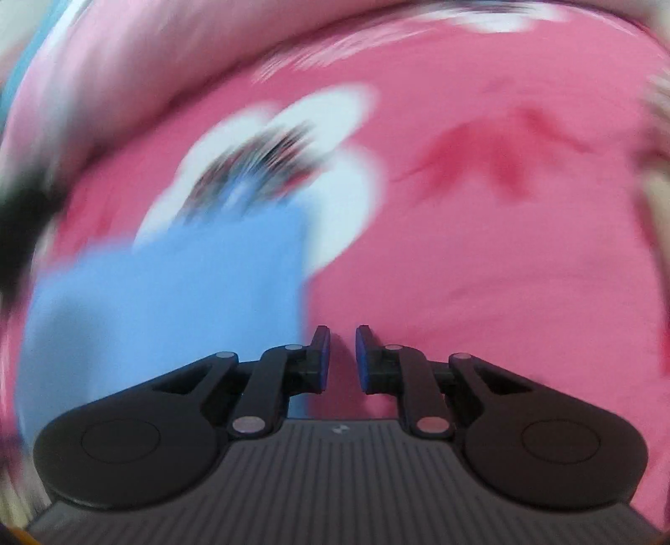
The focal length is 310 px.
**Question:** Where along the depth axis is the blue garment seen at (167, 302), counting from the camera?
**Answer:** 209 millimetres.

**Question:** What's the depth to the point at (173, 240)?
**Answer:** 240 millimetres.

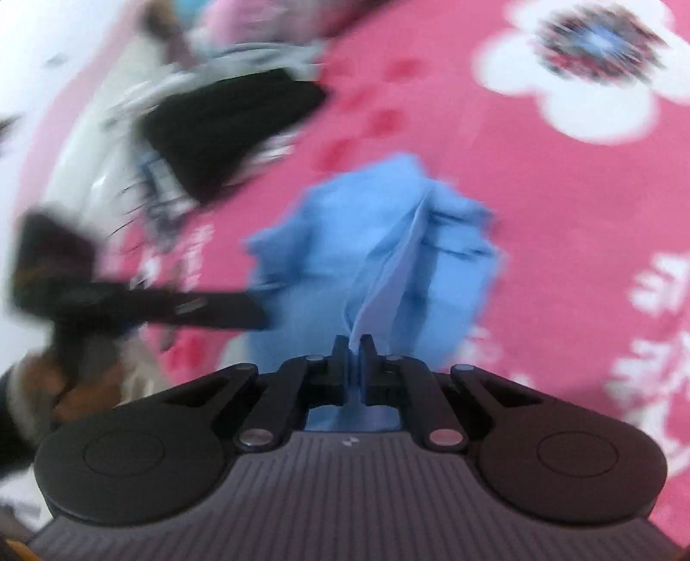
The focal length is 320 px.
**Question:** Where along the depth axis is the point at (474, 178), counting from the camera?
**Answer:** 229 millimetres.

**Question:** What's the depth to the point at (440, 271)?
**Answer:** 188 millimetres.

